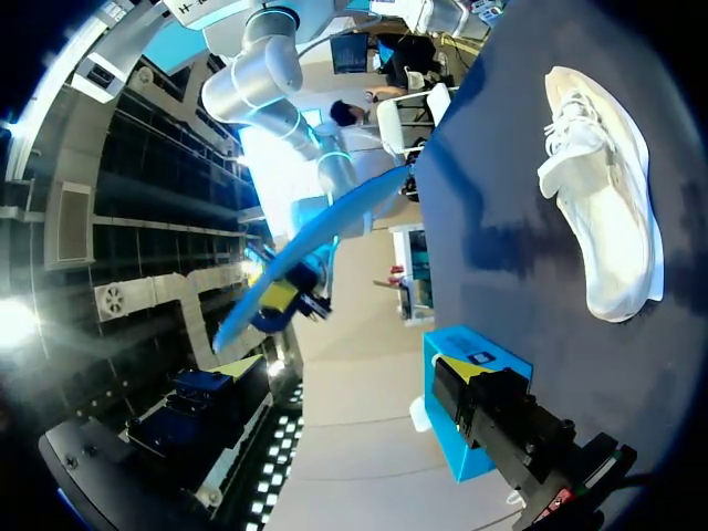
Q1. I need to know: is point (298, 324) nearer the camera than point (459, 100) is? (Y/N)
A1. N.

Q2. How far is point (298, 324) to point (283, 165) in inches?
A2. 69.1

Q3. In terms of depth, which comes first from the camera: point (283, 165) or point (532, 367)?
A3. point (532, 367)

